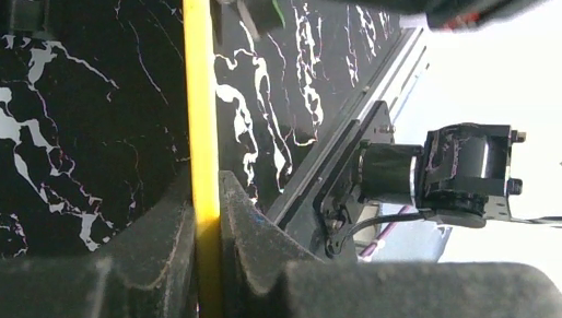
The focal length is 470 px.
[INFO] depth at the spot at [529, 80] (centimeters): 69
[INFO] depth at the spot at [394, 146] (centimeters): 51
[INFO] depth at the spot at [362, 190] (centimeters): 51
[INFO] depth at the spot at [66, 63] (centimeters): 21
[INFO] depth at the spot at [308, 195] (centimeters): 44
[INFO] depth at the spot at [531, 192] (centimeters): 42
